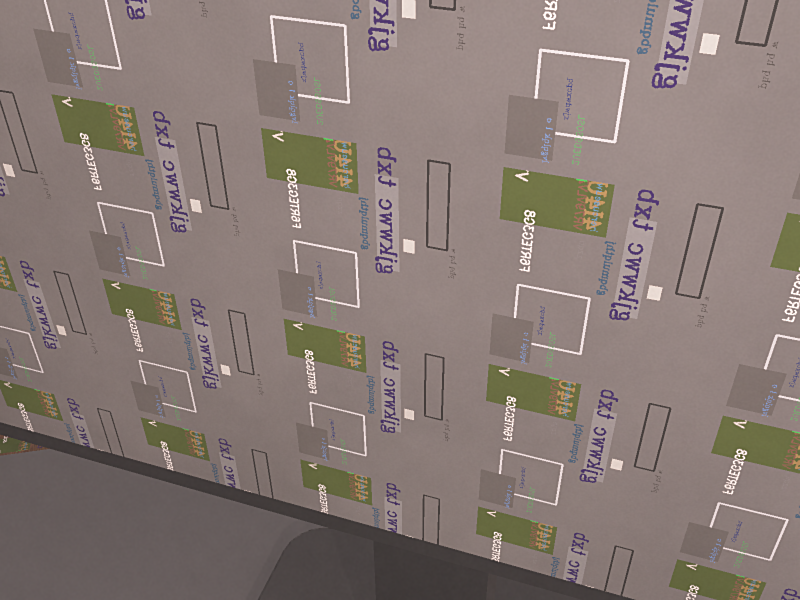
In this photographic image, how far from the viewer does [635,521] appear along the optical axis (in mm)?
327

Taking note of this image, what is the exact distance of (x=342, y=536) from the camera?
1.797 feet

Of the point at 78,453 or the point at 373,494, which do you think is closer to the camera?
the point at 373,494

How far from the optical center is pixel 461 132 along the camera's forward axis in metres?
0.253

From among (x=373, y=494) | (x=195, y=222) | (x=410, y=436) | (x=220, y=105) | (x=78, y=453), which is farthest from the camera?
(x=78, y=453)

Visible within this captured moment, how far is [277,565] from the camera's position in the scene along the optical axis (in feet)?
1.745

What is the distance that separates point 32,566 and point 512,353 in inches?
15.41

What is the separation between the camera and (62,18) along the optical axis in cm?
27.5

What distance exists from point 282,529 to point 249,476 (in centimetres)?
18.6

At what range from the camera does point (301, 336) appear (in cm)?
32.6

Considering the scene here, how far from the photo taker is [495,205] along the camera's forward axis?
0.264 meters

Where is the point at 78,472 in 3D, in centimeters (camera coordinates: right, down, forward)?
(-22.0, 11.8, 60.2)

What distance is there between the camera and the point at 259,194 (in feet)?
0.956

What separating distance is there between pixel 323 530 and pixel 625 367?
31.7 centimetres

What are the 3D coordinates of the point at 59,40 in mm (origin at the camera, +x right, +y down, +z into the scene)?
(-109, -83, 280)

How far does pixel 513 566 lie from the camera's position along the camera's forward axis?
369 millimetres

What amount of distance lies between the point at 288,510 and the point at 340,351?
0.111 meters

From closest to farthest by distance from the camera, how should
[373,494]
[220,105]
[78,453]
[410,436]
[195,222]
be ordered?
1. [220,105]
2. [195,222]
3. [410,436]
4. [373,494]
5. [78,453]

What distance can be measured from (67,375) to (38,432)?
0.184ft

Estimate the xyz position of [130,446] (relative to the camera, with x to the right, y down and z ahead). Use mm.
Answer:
(-125, 68, 409)

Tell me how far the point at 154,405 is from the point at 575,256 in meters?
0.207

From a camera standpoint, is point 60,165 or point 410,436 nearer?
point 60,165
